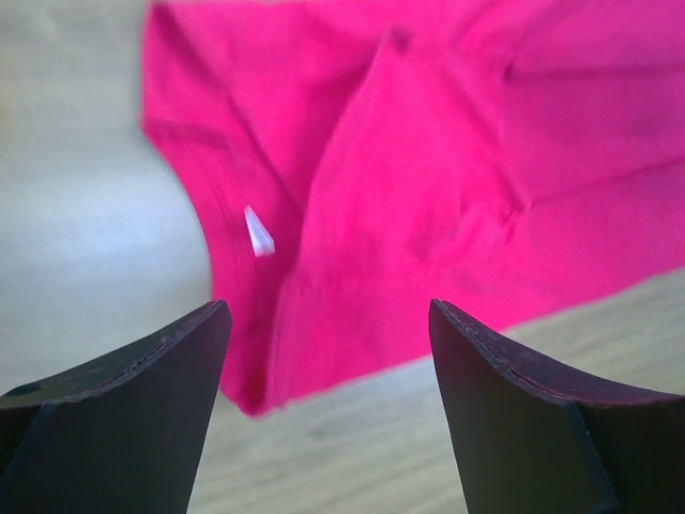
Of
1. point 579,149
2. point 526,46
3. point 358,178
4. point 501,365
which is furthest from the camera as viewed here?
point 579,149

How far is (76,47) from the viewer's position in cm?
24.1

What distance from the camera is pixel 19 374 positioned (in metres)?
0.236

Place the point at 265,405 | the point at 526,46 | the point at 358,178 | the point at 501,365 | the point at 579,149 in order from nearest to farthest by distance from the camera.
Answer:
the point at 501,365, the point at 265,405, the point at 358,178, the point at 526,46, the point at 579,149

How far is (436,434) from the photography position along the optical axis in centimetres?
31.8

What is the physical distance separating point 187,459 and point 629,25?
0.460m

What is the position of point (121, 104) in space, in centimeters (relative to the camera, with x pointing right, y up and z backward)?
(-13.4, 9.5, -24.9)

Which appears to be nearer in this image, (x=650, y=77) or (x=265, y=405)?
(x=265, y=405)

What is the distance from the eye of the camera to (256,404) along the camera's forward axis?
263 mm

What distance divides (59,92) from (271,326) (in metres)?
0.184

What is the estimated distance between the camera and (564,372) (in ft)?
0.274

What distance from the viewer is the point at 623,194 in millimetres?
362

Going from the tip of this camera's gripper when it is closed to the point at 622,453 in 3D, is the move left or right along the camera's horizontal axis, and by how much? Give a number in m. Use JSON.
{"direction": "right", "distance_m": 0.040}

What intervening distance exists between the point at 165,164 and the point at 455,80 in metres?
0.210

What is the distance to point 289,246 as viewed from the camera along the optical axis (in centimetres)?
27.6

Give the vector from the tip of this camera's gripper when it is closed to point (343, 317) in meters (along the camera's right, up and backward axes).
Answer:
(0.004, -0.020, -0.134)

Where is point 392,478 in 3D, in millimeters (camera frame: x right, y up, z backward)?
(35, -159, -308)

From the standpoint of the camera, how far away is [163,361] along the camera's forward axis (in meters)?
0.095

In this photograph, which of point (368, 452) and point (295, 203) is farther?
point (368, 452)

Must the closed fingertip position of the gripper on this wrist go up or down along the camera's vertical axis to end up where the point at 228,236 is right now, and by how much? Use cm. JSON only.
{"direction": "up", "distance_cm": 3.3}

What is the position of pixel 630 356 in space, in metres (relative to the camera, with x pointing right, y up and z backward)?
(0.259, -0.084, -0.375)

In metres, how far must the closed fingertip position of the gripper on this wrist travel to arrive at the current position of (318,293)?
0.131

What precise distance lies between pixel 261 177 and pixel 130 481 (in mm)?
212

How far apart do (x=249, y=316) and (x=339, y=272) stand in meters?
0.065

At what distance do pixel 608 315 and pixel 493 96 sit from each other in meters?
0.216

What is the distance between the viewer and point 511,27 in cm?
31.7

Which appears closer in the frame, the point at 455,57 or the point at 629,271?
the point at 455,57
